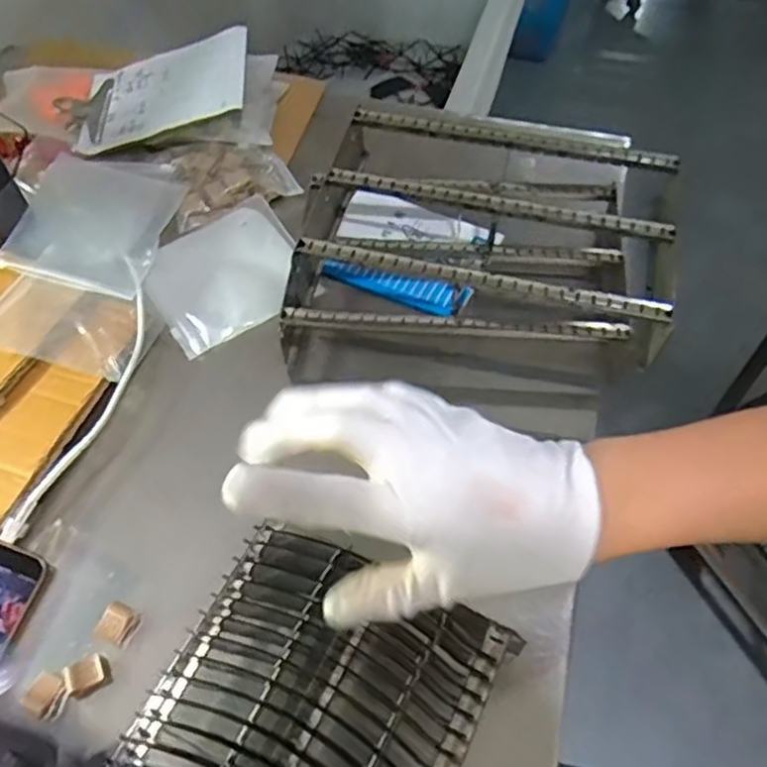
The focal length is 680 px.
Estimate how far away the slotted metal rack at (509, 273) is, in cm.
62.4
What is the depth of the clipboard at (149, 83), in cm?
79.1
